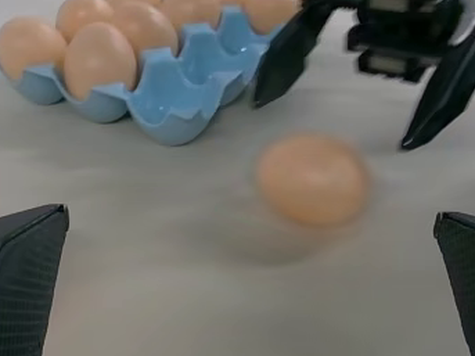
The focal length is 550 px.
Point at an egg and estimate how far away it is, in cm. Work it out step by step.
Pixel: (99, 58)
Opposite edges: (64, 66), (133, 52)
Apparent span = sqrt((133 - 64)^2 + (66 - 52)^2) = 70 px
Real span ≈ 3.7 cm
Distance from the camera = focal length * real span / apparent span = 550 * 3.7 / 70 = 29.1 cm
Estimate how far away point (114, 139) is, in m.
0.293
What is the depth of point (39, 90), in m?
0.302
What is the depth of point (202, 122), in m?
0.276
